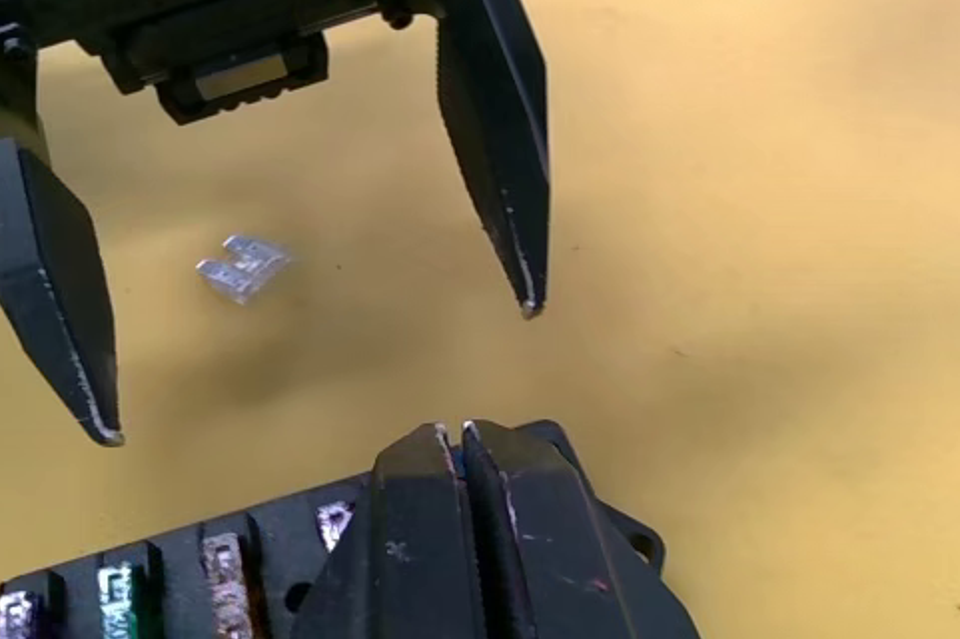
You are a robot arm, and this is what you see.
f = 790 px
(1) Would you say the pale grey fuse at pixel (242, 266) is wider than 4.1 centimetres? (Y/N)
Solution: N.
